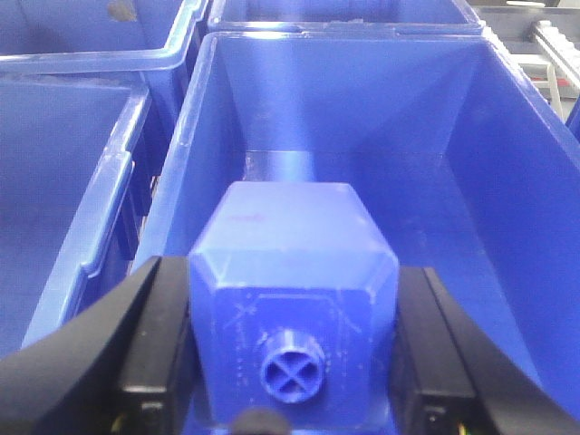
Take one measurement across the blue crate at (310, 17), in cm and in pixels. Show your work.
True size ≈ 34.3 cm
Edges: (209, 17), (477, 17)
Size in pixels = 477 - 209 = 268 px
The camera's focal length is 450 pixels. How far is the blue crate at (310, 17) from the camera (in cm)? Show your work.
Depth = focal length * true size / size in pixels = 450 * 34.3 / 268 = 57.6 cm
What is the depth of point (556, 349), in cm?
38.1
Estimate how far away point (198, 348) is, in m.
0.09
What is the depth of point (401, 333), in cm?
8.9
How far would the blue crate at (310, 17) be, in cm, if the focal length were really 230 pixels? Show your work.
Depth = focal length * true size / size in pixels = 230 * 34.3 / 268 = 29.4 cm
